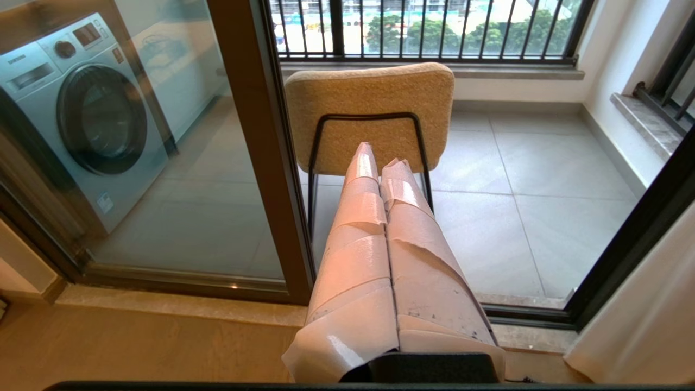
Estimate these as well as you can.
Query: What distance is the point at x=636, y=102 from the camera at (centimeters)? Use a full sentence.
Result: The depth of the point at x=636, y=102 is 176 centimeters.
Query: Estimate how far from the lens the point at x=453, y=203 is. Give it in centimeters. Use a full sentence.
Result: The depth of the point at x=453, y=203 is 182 centimeters.
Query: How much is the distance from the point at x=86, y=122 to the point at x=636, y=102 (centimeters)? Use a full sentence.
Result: Measured point to point, the point at x=86, y=122 and the point at x=636, y=102 are 234 centimeters apart.
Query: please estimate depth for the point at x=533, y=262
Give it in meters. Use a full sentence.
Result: The estimated depth of the point at x=533, y=262 from the camera is 1.53 meters.
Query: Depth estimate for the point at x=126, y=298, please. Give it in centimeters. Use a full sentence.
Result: The camera is separated from the point at x=126, y=298 by 145 centimeters.
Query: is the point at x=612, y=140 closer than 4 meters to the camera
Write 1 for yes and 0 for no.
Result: 1
